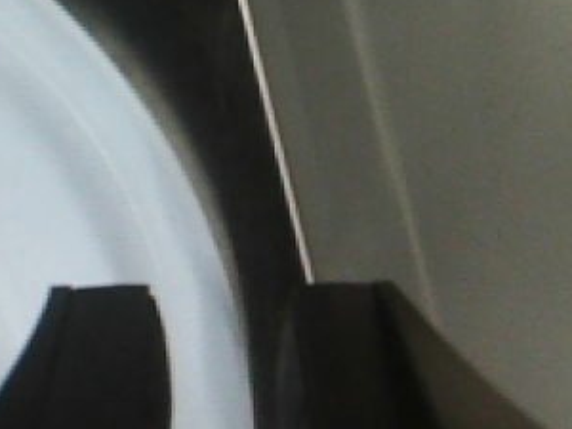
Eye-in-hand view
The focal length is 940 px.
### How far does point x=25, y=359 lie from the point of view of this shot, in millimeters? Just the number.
95

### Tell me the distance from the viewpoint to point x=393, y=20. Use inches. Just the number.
37.1

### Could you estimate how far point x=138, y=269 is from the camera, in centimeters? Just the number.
17.2

